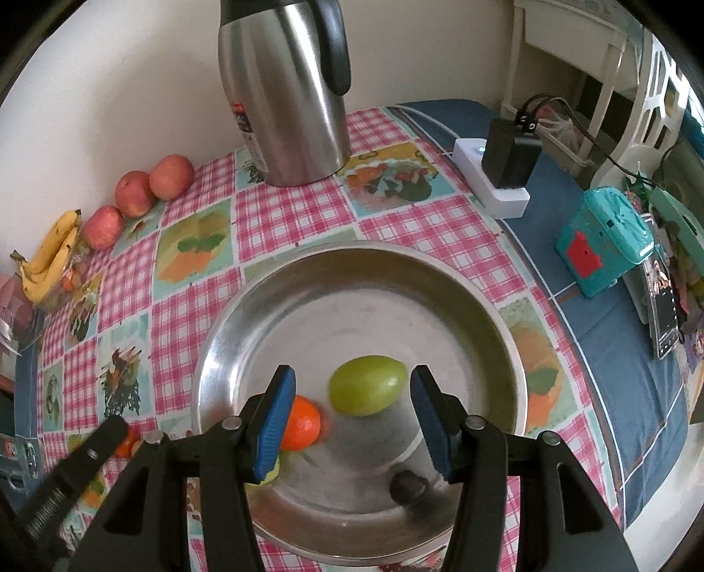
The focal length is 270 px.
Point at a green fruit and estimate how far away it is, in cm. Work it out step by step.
Pixel: (365, 384)
Endpoints: (368, 355), (368, 415)
Size in pixels = 415 − 355 = 60 px
Physical size ≈ 3.7 cm
Distance from the camera = focal length × physical size ÷ size in pixels = 270 × 3.7 ÷ 60 = 16.6 cm
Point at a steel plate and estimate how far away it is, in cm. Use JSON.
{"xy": [335, 304], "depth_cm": 22.0}
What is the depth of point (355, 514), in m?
0.149
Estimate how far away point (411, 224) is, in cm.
25.0
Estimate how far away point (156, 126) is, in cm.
26.6
